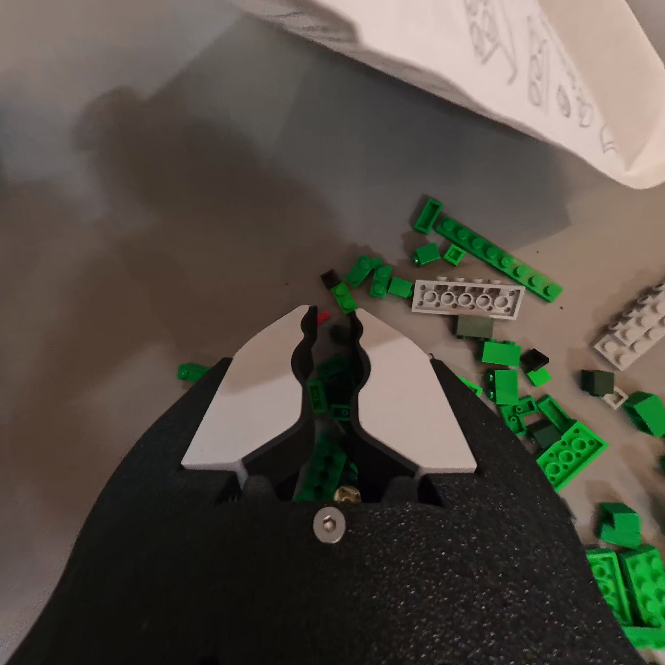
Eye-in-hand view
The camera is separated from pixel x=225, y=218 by 15.7 cm.
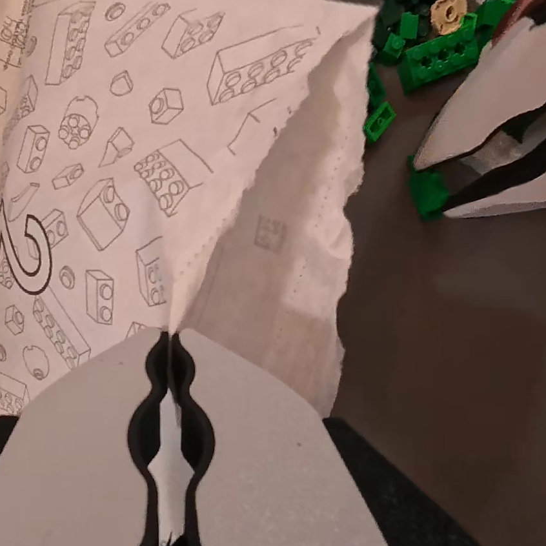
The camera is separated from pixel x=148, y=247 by 14.0 cm.
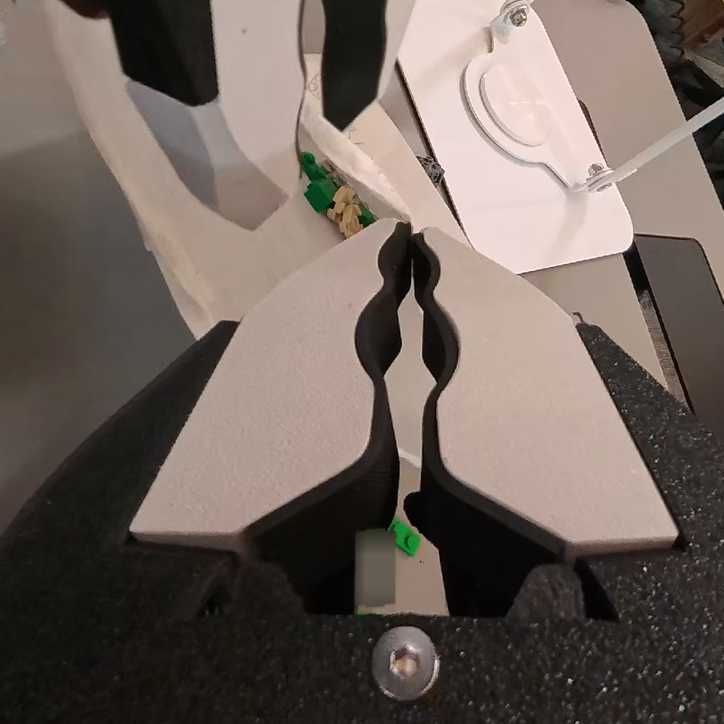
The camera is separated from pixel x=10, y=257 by 20.6 cm.
